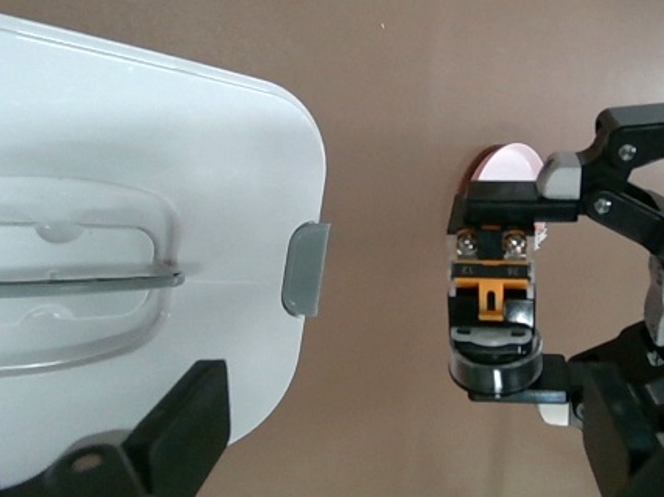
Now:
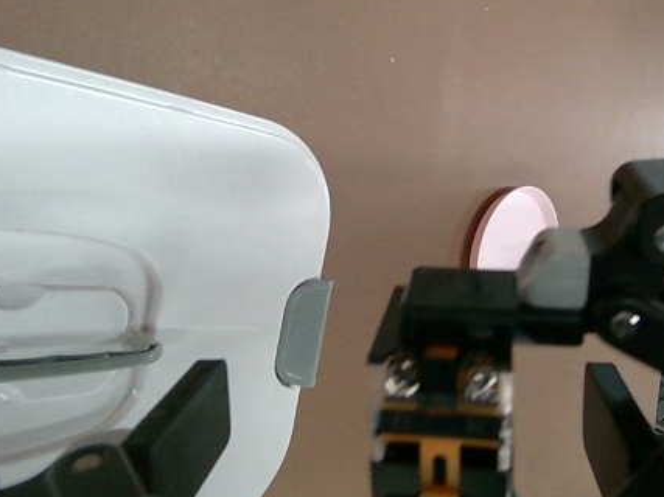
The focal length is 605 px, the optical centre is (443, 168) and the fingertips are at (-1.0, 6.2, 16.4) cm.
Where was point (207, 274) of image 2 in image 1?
[219, 216]
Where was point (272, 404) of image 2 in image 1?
[281, 330]
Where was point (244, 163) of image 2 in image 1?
[248, 120]
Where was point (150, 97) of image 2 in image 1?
[162, 61]
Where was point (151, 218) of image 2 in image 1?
[169, 167]
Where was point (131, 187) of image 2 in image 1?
[150, 140]
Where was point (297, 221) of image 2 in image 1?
[297, 171]
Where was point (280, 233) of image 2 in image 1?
[282, 182]
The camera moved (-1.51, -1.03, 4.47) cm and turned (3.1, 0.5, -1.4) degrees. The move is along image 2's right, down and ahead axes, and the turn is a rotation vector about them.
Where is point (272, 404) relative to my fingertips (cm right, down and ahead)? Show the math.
Match in image 1: (281, 330)
Lens distortion: small
Corrected for the turn = (281, 330) rotated by (-3.1, -0.5, 1.4) degrees = (268, 362)
Disparity in y = 362 - 404 = -42 px
Pixels from centre = 362 - 168 = 194 px
Depth = (focal length * move down - pixels from centre * move ahead) / disparity = (605 * (-1.03) - 194 * 4.47) / (-42) = (-623.15 - 867.18) / (-42) = -1490.33 / (-42) = 35.5 cm
Right of the camera ≈ -10.1 cm
Down from the camera ≈ 14.0 cm
From the fingertips = (right, down, depth) - fingertips = (-10.1, 14.0, 35.5) - (-1.0, 6.2, 16.4) = (-9.1, 7.8, 19.1) cm
Would the fingertips close on that exact spot? no
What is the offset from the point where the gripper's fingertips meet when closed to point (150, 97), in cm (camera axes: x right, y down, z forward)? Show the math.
Match in image 1: (162, 61)
Lens distortion: small, but there's too little parallax to triangulate reliably
Depth ≈ 28.5 cm
Right of the camera = (x - centre x) * depth / focal length = (150 - 443) * 28.5 / 605 = -13.8 cm
Down from the camera = (y - centre y) * depth / focal length = (97 - 168) * 28.5 / 605 = -3.3 cm
From the fingertips = (right, down, depth) - fingertips = (-13.8, -3.3, 28.5) - (-1.0, 6.2, 16.4) = (-12.8, -9.5, 12.1) cm
Would the fingertips close on that exact spot? no
